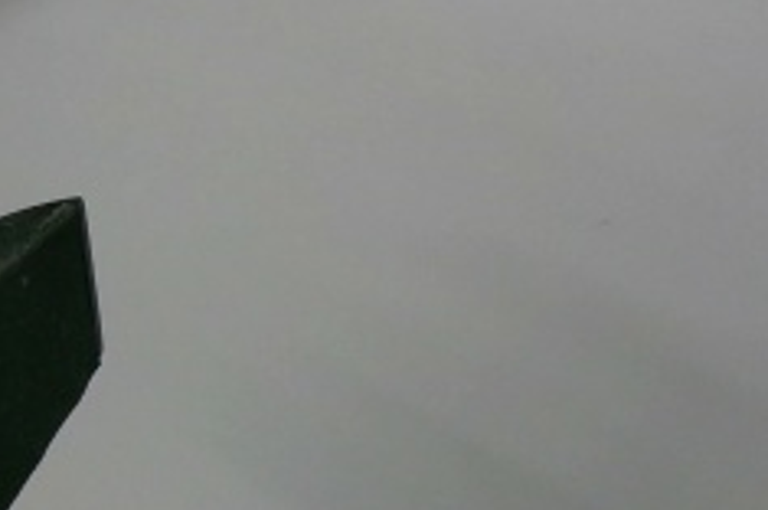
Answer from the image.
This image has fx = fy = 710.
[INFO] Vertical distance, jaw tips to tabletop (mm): 115
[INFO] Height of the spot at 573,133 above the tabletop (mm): 0
